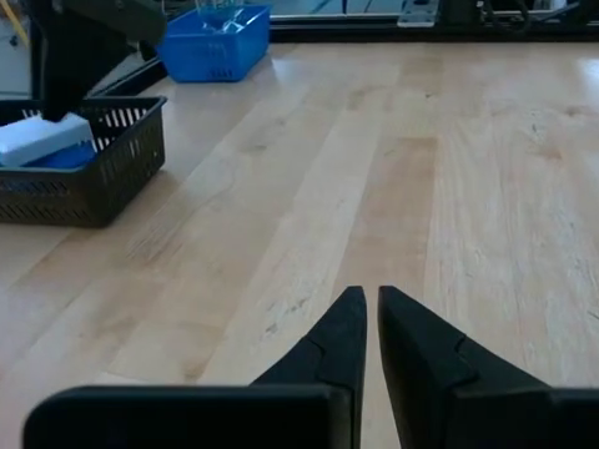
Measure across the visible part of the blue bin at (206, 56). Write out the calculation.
True span ~ 14.2 cm
Opposite edges: (157, 49), (267, 41)
Span in the image = sqrt((267 - 157)**2 + (49 - 41)**2) = 110 px
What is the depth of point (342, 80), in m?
0.46
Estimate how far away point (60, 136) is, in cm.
29.5
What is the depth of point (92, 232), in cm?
27.0
